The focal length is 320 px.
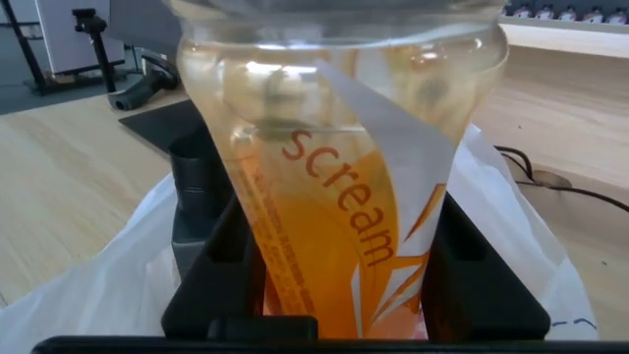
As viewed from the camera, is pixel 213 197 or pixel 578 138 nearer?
pixel 213 197

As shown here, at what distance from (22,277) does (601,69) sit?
588 mm

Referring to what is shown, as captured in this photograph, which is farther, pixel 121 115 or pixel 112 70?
pixel 112 70

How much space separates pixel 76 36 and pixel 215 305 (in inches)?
40.25

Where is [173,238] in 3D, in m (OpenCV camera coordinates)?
(-0.065, 0.028, 0.152)

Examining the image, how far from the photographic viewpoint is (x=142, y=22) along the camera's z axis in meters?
0.484

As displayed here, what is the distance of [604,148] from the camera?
0.382 m

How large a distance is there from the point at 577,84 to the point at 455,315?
0.433 m

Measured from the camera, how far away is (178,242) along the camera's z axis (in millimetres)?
150

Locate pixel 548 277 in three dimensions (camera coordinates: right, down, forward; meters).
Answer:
(0.126, 0.052, 0.170)

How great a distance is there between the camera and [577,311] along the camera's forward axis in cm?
15.8

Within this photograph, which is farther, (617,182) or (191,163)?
(617,182)

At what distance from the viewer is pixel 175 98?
1.954ft

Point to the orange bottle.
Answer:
(344, 226)

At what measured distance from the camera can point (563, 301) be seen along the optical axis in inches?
6.33

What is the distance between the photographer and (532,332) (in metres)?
0.062

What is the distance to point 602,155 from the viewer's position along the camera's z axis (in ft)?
1.265
